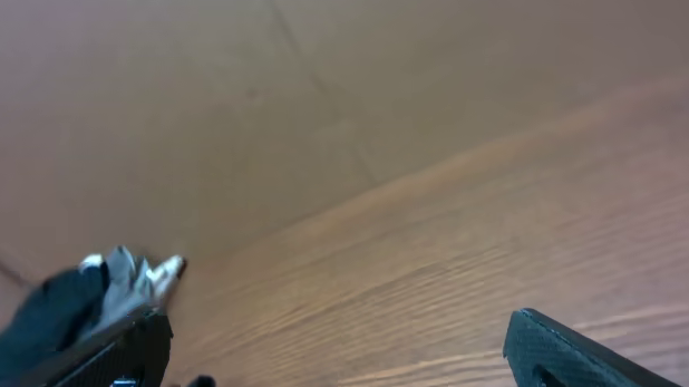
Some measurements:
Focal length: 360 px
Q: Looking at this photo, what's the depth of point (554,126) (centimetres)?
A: around 52.8 cm
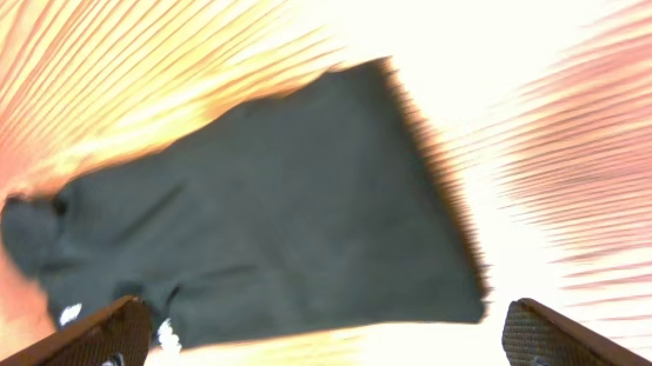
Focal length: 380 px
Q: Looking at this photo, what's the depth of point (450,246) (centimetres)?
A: around 22.1 cm
